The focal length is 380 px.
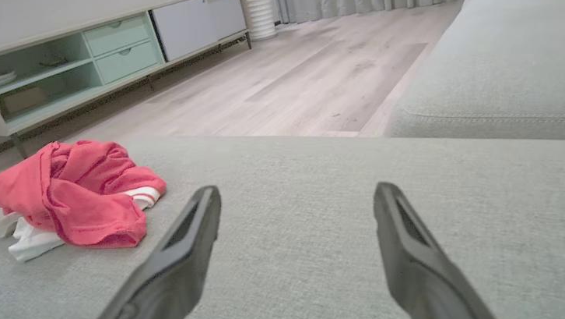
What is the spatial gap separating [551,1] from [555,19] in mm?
203

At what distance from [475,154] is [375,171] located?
96 mm

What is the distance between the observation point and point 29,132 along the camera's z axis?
7.124 feet

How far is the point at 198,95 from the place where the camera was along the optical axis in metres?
2.23

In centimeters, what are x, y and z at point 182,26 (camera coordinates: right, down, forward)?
(-64.9, -86.0, 251.7)

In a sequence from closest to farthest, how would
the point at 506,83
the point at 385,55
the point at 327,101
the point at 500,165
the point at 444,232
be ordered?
the point at 444,232 → the point at 500,165 → the point at 506,83 → the point at 327,101 → the point at 385,55

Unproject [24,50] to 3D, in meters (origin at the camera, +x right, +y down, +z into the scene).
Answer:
(-1.350, -0.570, 2.019)

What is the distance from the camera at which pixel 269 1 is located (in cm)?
336.5

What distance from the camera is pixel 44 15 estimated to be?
2136mm

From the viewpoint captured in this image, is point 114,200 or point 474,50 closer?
point 114,200

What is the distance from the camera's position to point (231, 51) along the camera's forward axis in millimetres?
3212

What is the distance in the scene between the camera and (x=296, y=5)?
12.929ft

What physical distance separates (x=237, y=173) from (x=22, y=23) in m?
2.24

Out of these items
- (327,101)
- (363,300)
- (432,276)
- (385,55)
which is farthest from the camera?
(385,55)

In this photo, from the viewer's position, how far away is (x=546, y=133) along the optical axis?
0.48m

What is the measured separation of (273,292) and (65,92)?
2306mm

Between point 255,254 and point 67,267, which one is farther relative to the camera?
point 67,267

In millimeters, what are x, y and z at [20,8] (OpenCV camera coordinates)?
(-1381, -797, 2030)

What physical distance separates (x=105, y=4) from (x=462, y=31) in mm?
2305

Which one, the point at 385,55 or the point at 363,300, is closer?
the point at 363,300

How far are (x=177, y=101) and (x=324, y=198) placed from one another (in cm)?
200.5

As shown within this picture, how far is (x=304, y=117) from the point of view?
5.134 ft

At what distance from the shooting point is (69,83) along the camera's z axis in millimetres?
2182
